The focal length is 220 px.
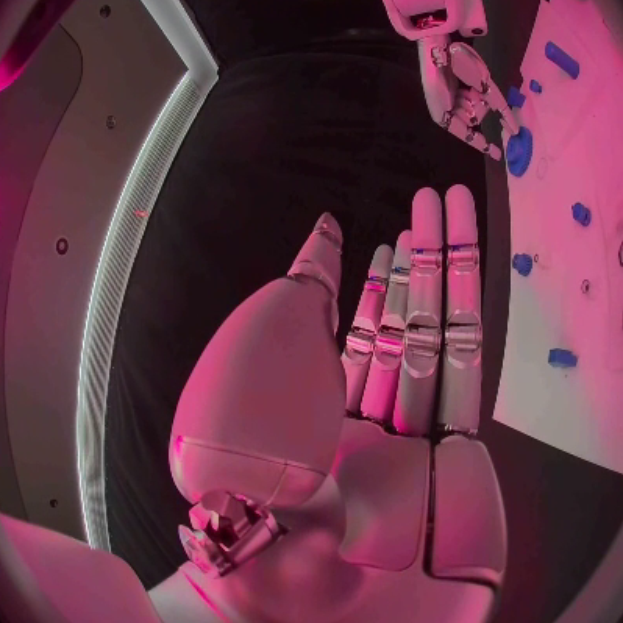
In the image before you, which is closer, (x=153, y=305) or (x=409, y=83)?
(x=409, y=83)

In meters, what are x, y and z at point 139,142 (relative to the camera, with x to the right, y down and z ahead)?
(-1.042, -0.783, 0.863)

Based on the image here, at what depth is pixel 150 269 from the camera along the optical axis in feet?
3.034

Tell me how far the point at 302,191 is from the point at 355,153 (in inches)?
8.57

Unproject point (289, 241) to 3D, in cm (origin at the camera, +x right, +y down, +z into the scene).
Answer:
(-7.3, -18.6, 68.5)

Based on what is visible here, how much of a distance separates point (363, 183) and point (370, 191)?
36mm

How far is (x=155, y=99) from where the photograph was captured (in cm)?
83.8

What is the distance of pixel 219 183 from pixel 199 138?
43.6 cm

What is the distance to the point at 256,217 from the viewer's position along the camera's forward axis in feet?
2.433

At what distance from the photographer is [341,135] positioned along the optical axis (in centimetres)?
67.7

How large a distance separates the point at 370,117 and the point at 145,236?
1.270 m

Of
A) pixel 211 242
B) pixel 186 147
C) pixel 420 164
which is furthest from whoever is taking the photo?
pixel 186 147

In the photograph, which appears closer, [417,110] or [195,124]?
[417,110]

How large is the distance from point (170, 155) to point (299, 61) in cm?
88.1

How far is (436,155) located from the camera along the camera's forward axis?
1.829 ft

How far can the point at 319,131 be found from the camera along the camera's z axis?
708 mm

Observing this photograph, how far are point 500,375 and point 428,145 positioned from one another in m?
0.655

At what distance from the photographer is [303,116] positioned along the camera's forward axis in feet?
2.433

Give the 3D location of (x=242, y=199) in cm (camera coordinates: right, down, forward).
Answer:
(-27.8, -35.7, 77.9)

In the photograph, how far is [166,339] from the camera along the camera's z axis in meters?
0.811

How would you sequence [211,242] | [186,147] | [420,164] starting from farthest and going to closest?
[186,147] → [211,242] → [420,164]

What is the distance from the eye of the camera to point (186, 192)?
918 mm
